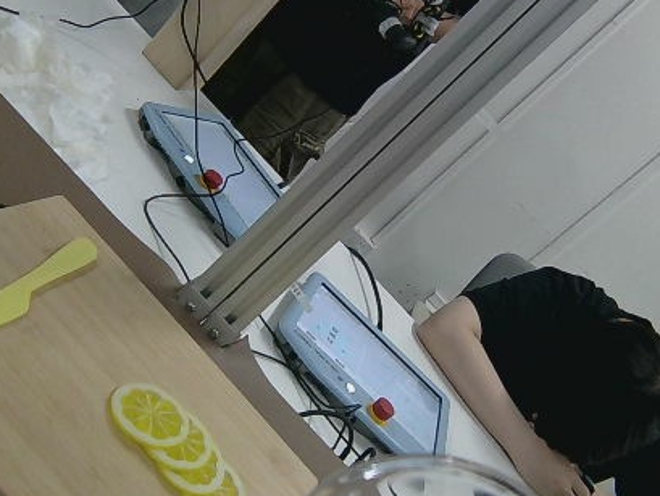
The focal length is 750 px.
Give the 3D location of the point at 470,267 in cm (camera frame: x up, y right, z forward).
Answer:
(-6.7, 49.0, 258.8)

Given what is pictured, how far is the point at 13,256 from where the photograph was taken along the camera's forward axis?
55.0 cm

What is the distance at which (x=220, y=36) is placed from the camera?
127.1cm

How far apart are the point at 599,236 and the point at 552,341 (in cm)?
120.7

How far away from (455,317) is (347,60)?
60.8cm

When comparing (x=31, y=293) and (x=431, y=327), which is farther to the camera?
(x=431, y=327)

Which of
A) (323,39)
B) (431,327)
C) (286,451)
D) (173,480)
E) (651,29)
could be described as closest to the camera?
(173,480)

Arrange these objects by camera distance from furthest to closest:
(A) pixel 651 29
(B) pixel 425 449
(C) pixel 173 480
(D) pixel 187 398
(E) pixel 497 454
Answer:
(A) pixel 651 29 → (E) pixel 497 454 → (B) pixel 425 449 → (D) pixel 187 398 → (C) pixel 173 480

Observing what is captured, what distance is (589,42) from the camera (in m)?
2.287

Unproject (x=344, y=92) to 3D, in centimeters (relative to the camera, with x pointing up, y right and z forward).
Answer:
(34.2, 3.2, 163.7)

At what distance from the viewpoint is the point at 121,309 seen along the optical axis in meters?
0.598

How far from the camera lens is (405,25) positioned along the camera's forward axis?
1.282 meters

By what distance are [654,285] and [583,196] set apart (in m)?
0.380

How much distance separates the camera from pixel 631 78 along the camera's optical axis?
2286 millimetres

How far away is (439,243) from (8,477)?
2240 millimetres

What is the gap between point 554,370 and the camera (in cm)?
131.2

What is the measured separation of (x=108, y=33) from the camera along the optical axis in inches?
49.70

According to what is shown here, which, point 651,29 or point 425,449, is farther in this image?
point 651,29

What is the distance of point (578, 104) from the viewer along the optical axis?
7.705 ft

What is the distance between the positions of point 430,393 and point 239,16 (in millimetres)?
693

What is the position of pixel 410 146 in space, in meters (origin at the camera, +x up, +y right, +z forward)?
(0.082, 0.065, 0.597)

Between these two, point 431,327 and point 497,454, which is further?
point 431,327

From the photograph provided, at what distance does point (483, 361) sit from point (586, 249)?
133.9cm
